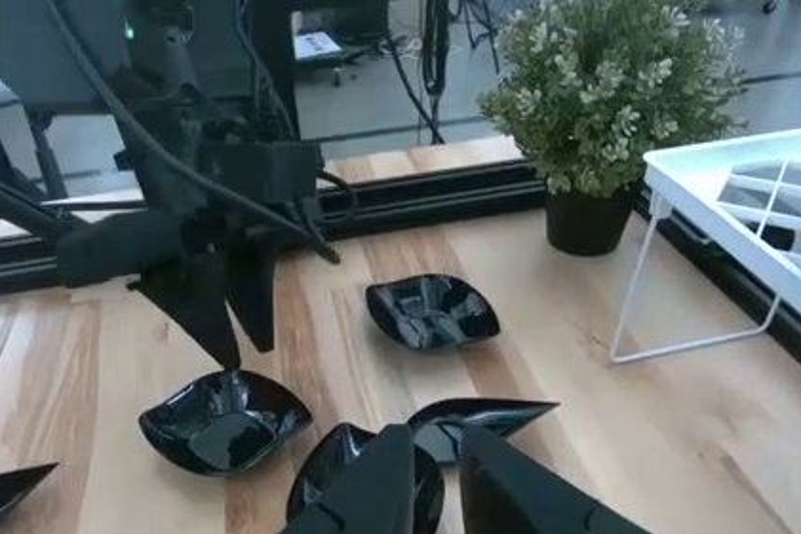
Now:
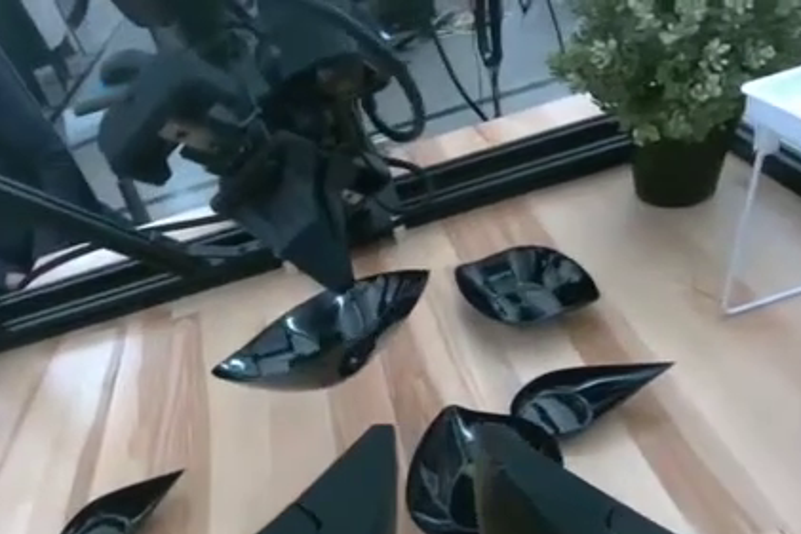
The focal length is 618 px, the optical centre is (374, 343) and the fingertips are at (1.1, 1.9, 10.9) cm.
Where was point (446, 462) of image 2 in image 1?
[332, 479]
